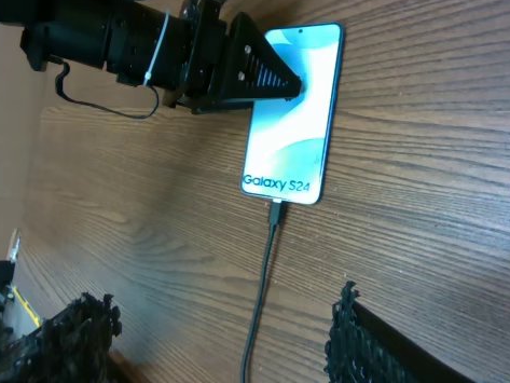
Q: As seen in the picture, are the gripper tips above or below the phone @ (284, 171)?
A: below
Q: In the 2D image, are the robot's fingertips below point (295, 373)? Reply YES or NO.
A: NO
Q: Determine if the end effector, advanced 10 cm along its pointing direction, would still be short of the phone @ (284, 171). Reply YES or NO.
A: YES
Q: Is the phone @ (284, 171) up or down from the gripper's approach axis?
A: down
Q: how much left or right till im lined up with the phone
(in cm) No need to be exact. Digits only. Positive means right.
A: +5
